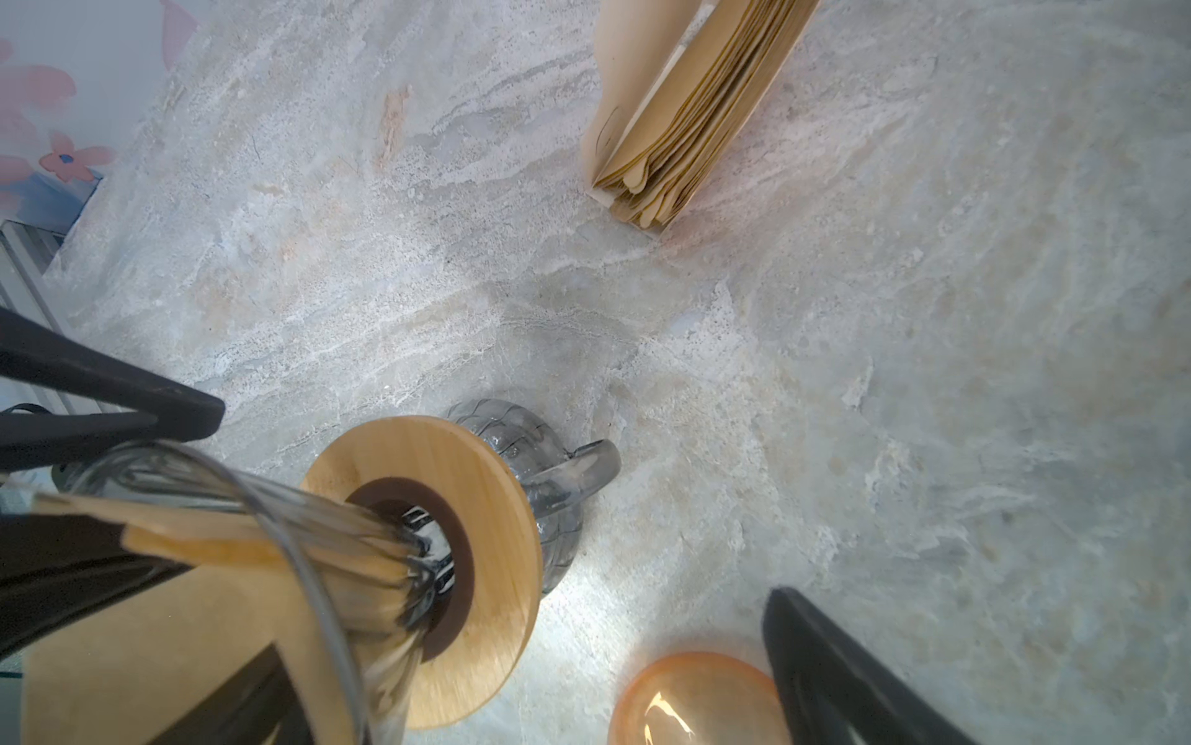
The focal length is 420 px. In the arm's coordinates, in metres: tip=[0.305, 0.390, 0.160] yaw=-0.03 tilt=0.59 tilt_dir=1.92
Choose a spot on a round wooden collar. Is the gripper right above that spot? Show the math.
Round wooden collar: at (419, 448)
Going straight down, the gripper lands at: (623, 488)
Gap right in the image ≈ -0.060 m
Gap up in the image ≈ 0.029 m
Image right, in the arm's axes = (cos(yaw), sin(yaw)) = (cos(-0.03), sin(-0.03)) = (1.000, -0.030)
Image up, in the arm's axes = (-sin(yaw), cos(yaw)) = (0.030, 1.000)
Move = gap right * image right + gap up * image up = -0.060 * (1.000, -0.030) + 0.029 * (0.030, 1.000) = (-0.059, 0.031) m
New position = tip + move = (0.305, 0.390) + (-0.059, 0.031) = (0.246, 0.421) m
Length of the move = sqrt((-0.059)^2 + 0.031^2) = 0.067 m
Lined up (within 0.02 m)? 0.067 >= 0.02, so no
